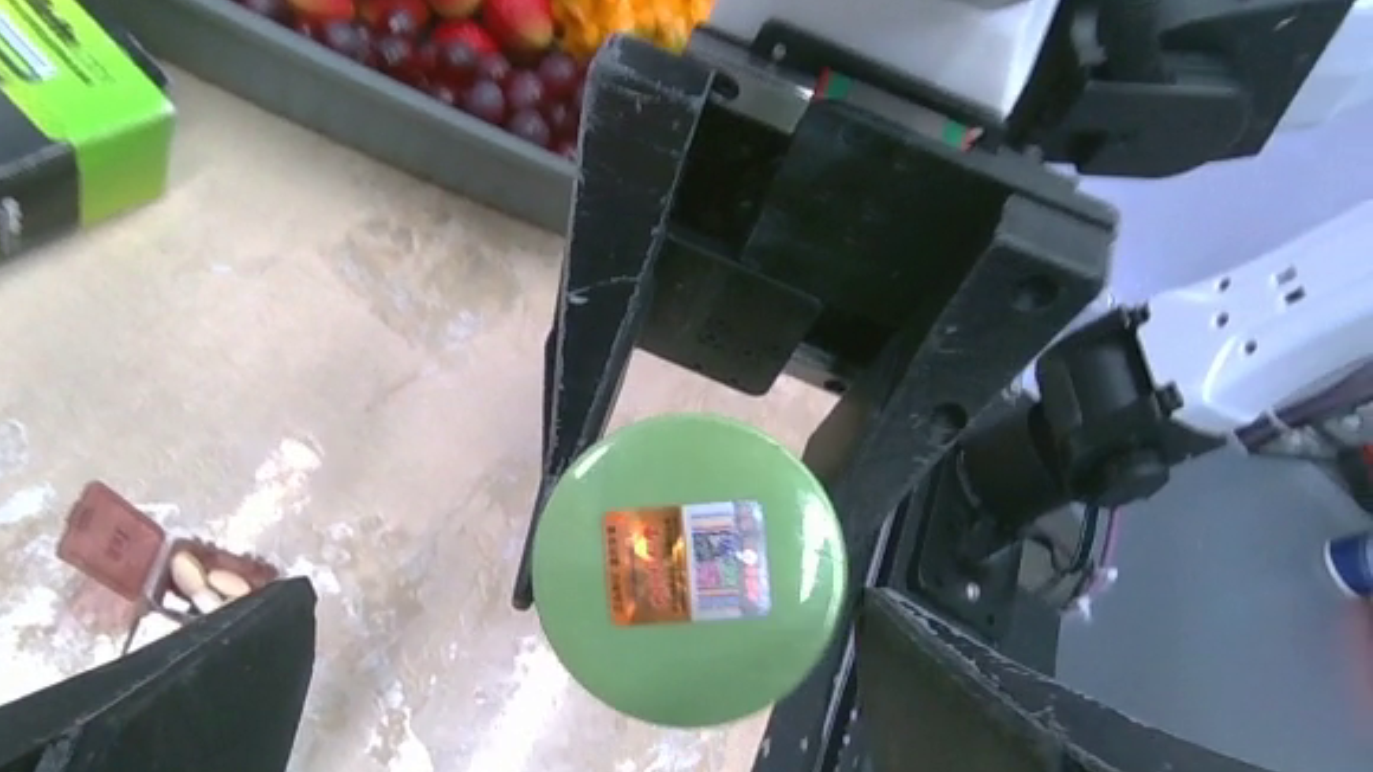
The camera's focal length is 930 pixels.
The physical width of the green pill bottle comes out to 4.9 cm.
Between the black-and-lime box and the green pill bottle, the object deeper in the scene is the black-and-lime box.
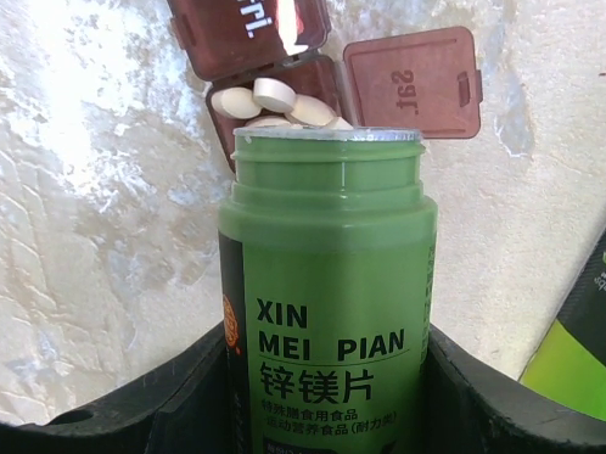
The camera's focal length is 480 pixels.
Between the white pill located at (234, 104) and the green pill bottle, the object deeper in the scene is the white pill.
